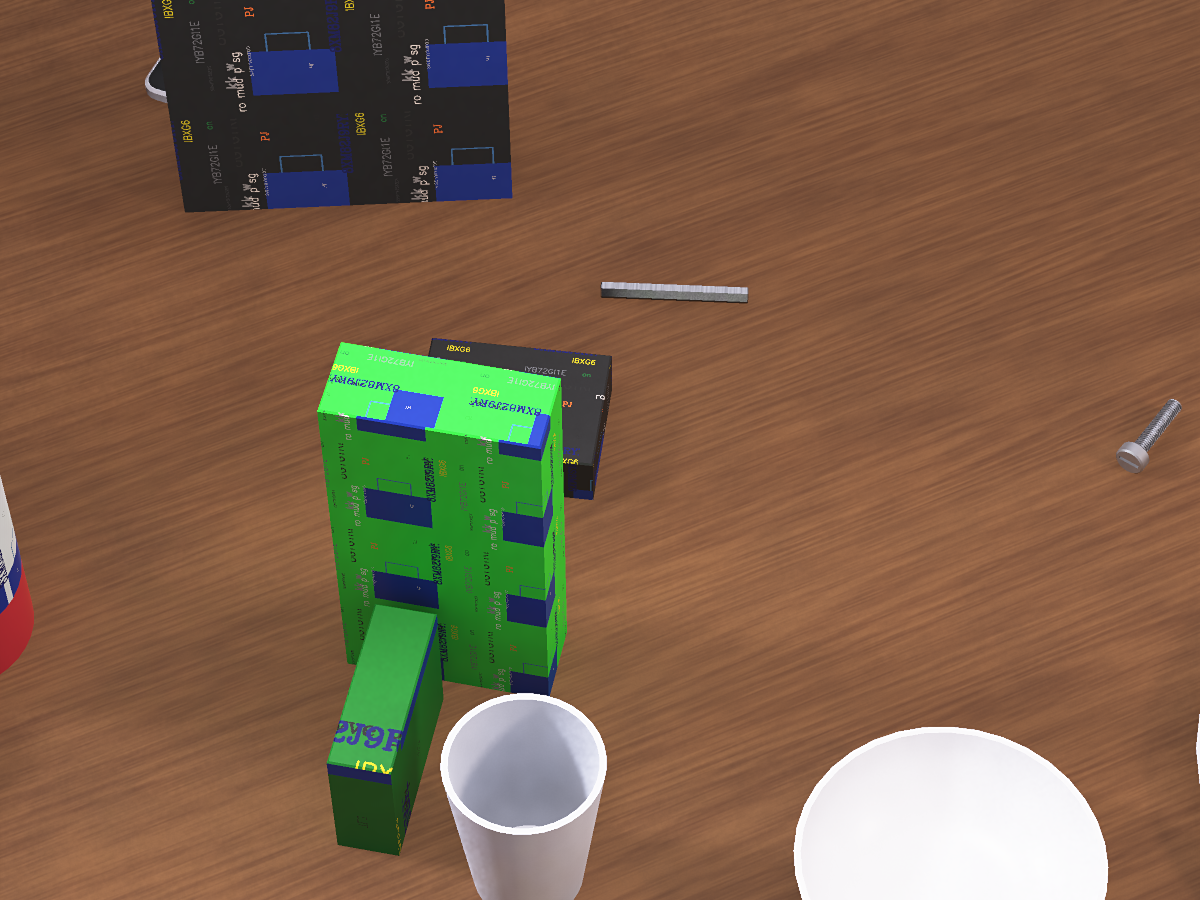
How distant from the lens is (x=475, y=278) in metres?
1.632

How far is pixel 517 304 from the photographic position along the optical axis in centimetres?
162.1

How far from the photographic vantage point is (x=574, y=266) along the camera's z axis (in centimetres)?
163.6

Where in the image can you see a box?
(386, 730)

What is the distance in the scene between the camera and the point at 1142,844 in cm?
142.7

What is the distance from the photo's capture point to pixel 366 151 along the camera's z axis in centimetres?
163.0

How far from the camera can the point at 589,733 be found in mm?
1359

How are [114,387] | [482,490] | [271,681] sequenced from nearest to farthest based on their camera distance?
[482,490] → [271,681] → [114,387]

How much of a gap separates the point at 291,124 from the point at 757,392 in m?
0.270

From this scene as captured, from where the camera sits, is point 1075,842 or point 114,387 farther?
point 114,387

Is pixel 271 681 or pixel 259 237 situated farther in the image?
pixel 259 237

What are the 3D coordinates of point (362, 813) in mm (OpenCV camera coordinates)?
(-104, 158, 1401)

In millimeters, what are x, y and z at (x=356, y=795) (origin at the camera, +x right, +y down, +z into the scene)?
(-105, 149, 1390)

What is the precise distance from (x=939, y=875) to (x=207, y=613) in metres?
0.363

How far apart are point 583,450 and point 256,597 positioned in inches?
6.66

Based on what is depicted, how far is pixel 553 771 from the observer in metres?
1.399

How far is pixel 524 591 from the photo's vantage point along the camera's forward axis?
1.410m

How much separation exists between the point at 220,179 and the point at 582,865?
0.446 meters
